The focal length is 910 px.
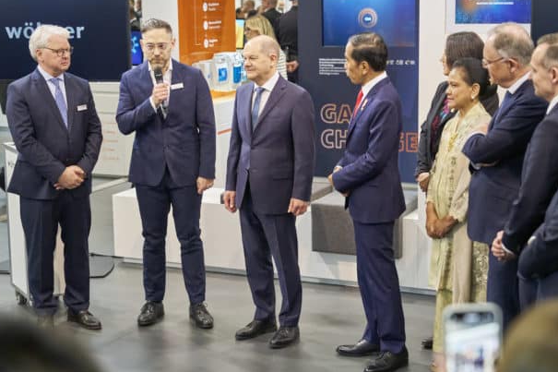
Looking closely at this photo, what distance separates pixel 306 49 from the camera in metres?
6.70

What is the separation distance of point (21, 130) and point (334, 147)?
265 cm

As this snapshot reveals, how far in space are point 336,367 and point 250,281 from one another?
0.75 meters

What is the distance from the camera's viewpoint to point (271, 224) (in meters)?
4.68

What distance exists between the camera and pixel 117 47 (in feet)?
19.3

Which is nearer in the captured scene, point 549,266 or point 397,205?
point 549,266

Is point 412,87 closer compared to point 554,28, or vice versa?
point 554,28

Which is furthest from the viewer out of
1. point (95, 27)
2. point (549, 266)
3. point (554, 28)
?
point (95, 27)

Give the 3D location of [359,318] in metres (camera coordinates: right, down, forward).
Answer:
(0.46, 0.76, 5.18)

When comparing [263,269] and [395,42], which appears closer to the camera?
[263,269]

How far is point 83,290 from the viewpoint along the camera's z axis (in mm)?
5162

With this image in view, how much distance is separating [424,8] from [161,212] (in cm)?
191

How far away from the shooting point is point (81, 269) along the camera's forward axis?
16.8 feet

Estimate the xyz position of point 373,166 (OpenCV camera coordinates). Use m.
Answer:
(0.43, -0.09, 4.14)

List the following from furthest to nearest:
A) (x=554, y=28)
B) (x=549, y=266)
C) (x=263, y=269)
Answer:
(x=263, y=269), (x=554, y=28), (x=549, y=266)

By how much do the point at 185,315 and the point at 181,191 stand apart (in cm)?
79

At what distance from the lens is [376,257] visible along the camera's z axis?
429 cm

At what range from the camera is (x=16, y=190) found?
4.95 metres

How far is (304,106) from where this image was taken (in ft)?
15.0

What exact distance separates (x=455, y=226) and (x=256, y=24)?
5.77m

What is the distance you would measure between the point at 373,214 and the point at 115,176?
18.8 feet

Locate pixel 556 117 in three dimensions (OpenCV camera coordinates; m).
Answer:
(0.96, -0.24, 3.14)

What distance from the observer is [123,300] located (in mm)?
5623
